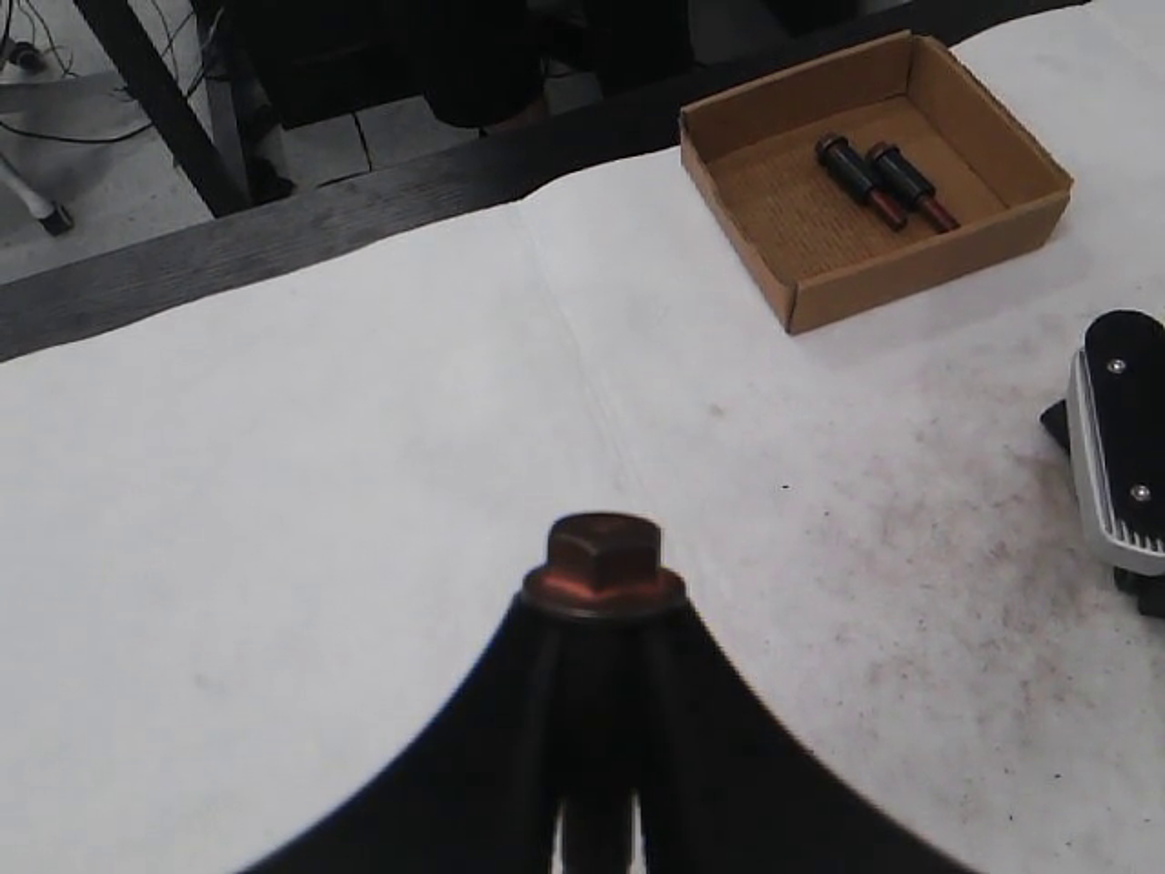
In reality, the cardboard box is 16.9 cm wide.
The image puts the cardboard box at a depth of 46.4 cm.
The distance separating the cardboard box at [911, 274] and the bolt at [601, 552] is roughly 40.3 cm.
